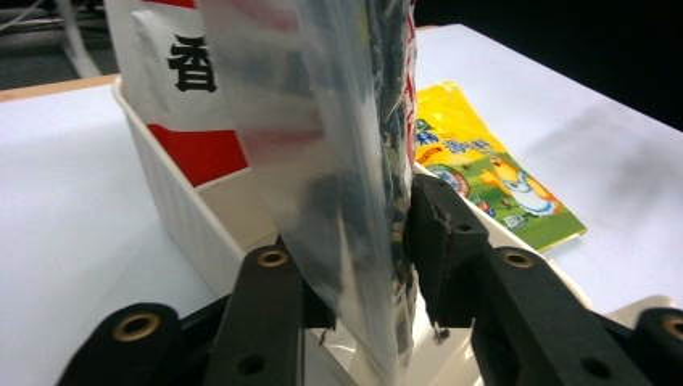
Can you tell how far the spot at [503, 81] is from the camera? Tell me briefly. The camera is 20 in from the spot at [503, 81].
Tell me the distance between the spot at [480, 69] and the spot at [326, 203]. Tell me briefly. Estimated: 21 in.
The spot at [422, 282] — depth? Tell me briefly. The spot at [422, 282] sits about 3 in away.
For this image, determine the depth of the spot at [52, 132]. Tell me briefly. About 10 in.
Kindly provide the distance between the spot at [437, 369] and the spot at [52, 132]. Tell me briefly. Roughly 12 in in a straight line.
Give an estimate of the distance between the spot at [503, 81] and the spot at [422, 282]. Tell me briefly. Best guess: 20 in.
